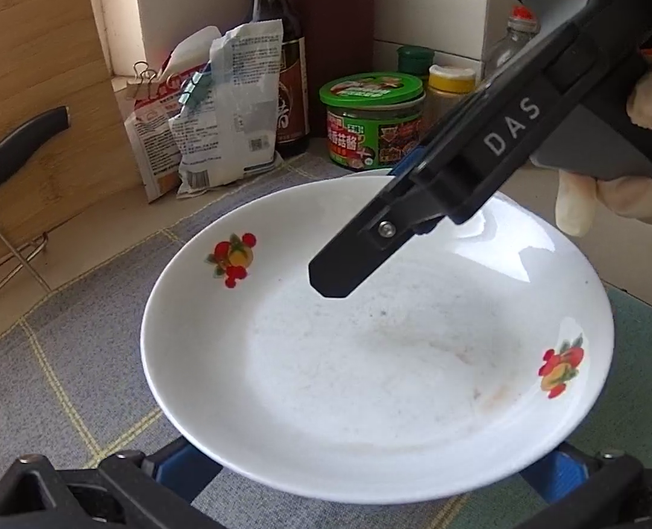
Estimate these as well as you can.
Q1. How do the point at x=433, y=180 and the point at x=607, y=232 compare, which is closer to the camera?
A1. point at x=433, y=180

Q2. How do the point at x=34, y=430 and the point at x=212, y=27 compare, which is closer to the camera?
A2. point at x=34, y=430

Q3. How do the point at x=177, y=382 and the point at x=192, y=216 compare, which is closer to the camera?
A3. point at x=177, y=382

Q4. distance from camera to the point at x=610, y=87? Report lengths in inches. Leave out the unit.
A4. 5.6

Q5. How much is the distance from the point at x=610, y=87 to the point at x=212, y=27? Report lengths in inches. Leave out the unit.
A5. 16.1

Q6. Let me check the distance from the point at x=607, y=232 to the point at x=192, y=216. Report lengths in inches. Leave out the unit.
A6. 15.0

